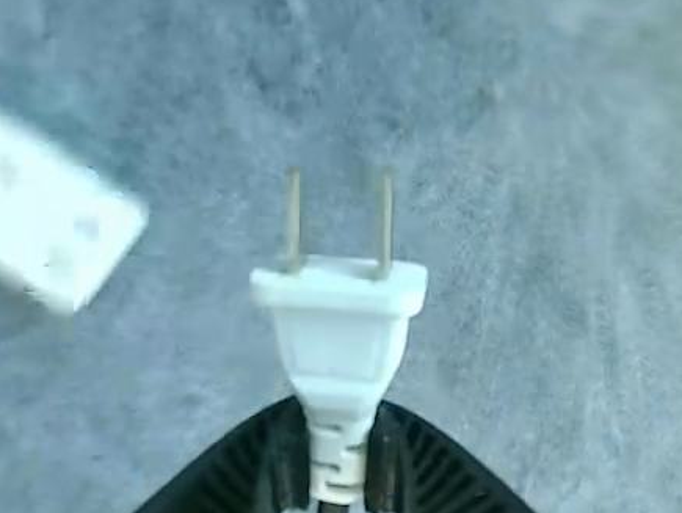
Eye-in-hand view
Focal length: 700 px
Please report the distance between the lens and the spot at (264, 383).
Maybe 19.6 cm.

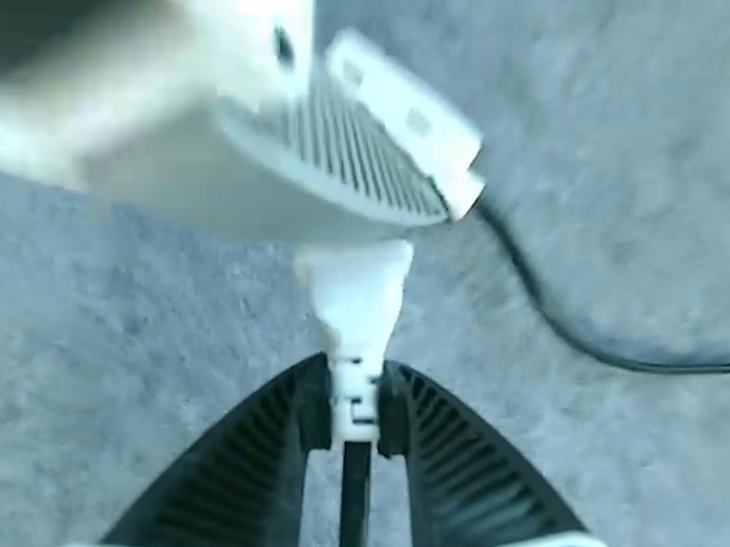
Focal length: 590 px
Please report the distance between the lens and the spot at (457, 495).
Maybe 9.0 cm.

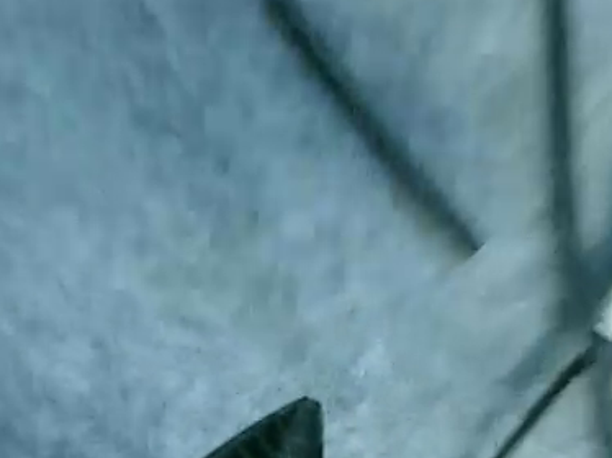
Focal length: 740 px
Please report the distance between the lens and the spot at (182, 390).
Maybe 16.9 cm.

